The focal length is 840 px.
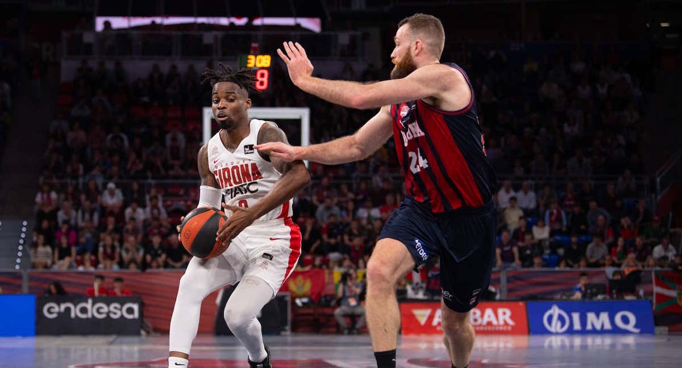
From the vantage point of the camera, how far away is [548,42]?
90.6ft

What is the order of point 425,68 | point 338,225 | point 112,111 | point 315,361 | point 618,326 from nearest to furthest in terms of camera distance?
point 425,68, point 315,361, point 618,326, point 338,225, point 112,111

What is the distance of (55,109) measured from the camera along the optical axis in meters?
25.0

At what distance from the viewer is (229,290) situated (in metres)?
15.5

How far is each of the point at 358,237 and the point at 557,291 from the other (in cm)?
419

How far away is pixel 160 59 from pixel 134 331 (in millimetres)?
11154

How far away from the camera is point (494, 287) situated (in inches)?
631

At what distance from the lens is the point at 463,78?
18.5 ft

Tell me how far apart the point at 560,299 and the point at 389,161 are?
724cm

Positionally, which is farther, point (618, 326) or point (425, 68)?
point (618, 326)

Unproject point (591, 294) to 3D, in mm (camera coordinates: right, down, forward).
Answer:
(4706, 2073, 15797)

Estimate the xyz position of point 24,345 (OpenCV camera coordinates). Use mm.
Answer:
(-4861, 2472, 12922)

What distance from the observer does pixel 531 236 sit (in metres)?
17.8

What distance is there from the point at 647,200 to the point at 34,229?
46.5 ft

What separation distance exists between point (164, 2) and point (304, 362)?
67.2 feet

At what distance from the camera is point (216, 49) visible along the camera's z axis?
24.2 meters

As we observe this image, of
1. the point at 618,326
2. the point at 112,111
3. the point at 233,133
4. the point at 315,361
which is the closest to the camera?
the point at 233,133

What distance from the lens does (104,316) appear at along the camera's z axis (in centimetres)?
1555

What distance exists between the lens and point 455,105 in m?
5.62

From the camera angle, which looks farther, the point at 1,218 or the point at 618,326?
the point at 1,218

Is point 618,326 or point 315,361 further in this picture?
point 618,326

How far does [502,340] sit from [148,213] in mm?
8935

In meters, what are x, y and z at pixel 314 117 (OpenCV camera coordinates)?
(-0.73, -1.78, 22.66)
